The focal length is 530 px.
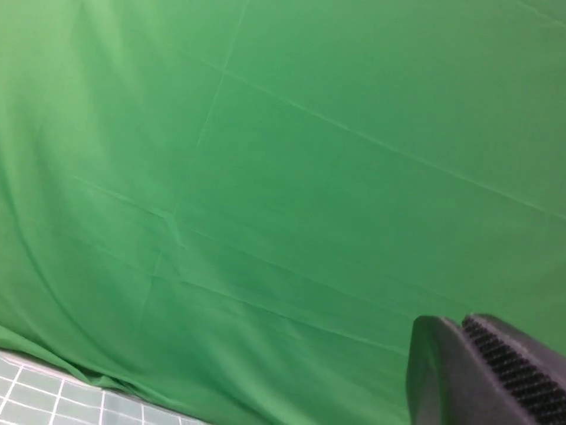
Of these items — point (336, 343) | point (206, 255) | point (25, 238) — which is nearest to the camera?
point (25, 238)

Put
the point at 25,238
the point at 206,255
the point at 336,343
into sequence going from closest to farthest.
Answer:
the point at 25,238 < the point at 206,255 < the point at 336,343

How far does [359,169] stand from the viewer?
2.269 ft

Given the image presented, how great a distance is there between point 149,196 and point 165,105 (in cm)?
10.8

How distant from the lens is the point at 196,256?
65.0 centimetres

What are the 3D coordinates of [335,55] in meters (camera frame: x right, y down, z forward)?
(0.064, -0.191, 0.657)

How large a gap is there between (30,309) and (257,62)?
391 millimetres

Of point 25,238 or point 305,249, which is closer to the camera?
point 25,238

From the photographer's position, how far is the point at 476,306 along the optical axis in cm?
76.9

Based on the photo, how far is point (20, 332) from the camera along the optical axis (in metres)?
0.597

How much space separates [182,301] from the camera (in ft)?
2.128

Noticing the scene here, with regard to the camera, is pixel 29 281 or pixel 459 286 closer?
pixel 29 281

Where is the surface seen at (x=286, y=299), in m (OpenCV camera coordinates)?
(0.005, 0.113, 0.689)

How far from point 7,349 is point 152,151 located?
11.03 inches

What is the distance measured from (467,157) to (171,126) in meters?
0.389

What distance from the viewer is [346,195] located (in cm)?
69.3

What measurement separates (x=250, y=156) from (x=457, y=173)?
0.922 ft

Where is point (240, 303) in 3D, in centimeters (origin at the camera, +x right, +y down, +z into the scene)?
(-5.3, 11.5, 67.2)

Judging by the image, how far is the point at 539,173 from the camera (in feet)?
2.478

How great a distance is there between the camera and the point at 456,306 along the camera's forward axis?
76.1 centimetres

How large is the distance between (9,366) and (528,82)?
2.365ft

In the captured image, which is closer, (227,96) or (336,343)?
(227,96)

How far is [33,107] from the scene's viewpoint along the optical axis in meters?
0.583
